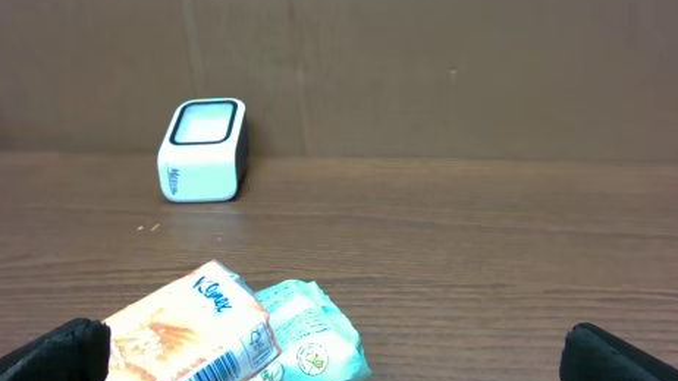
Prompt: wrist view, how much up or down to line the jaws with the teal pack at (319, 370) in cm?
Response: In the gripper frame, the teal pack at (319, 370)'s up/down displacement from the approach line is 7.8 cm down.

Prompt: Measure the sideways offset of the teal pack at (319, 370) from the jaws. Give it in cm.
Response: Taken left-right from the claw, the teal pack at (319, 370) is located 0.7 cm left.

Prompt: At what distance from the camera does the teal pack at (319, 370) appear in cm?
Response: The distance from the camera to the teal pack at (319, 370) is 18.8 cm.

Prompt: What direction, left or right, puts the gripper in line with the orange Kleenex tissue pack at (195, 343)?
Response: To bring the tool in line with the orange Kleenex tissue pack at (195, 343), nudge it left.

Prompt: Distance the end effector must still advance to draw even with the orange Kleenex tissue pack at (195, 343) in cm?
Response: The approach-axis offset between the TCP and the orange Kleenex tissue pack at (195, 343) is 6.2 cm.

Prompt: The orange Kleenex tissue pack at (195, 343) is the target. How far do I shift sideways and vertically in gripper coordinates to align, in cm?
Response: The sideways and vertical offset from the gripper's axis to the orange Kleenex tissue pack at (195, 343) is 5.3 cm left and 6.1 cm down.

